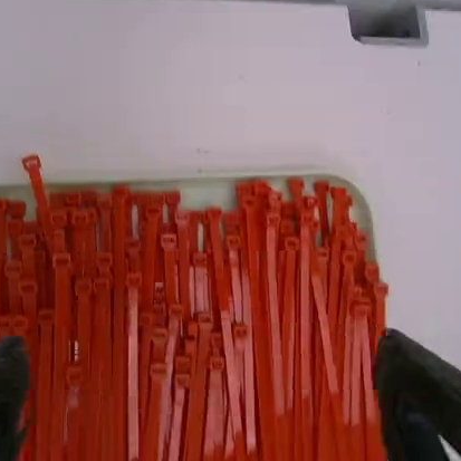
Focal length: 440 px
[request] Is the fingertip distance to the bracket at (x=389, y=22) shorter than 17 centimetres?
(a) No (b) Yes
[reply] (a)
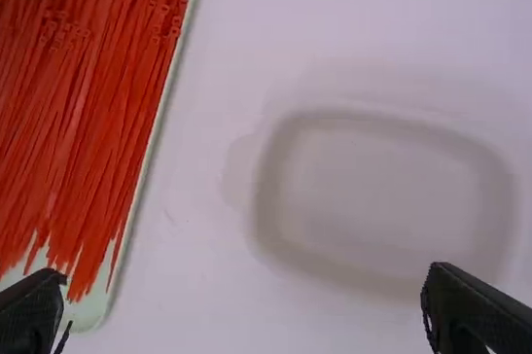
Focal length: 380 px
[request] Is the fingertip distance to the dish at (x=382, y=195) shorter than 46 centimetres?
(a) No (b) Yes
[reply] (b)
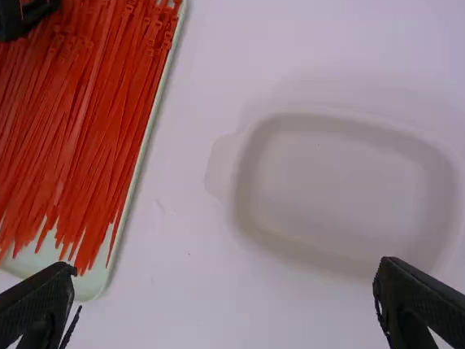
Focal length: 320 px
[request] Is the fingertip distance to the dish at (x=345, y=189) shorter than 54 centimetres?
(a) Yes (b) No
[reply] (a)
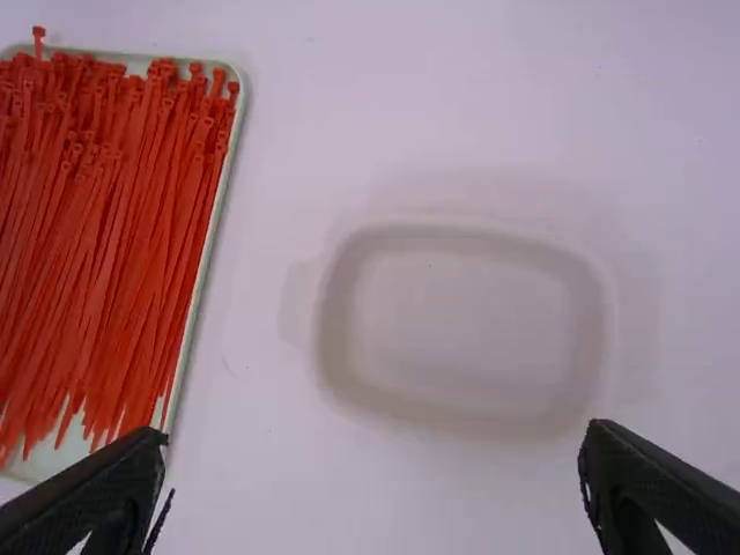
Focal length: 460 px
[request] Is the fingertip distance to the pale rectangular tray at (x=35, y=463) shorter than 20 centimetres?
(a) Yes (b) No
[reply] (b)
